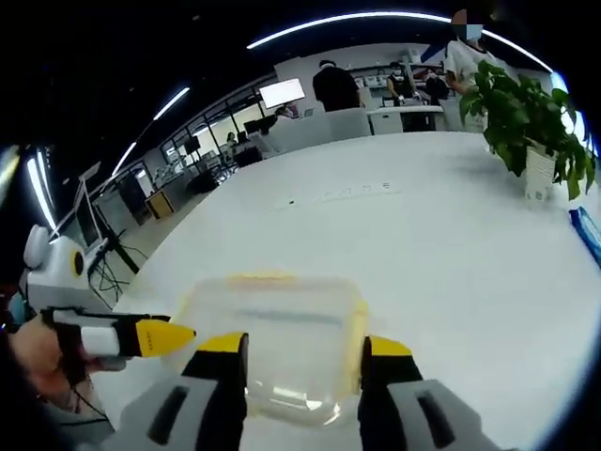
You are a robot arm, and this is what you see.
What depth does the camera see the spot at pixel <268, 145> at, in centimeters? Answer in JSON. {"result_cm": 199.0}
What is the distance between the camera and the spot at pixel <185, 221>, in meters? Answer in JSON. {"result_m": 0.623}
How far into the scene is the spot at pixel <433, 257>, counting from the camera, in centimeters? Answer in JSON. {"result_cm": 20.7}
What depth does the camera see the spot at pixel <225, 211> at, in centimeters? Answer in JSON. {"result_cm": 53.9}
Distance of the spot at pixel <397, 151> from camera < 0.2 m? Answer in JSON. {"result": false}
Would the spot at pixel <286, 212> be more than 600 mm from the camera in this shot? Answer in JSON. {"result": false}
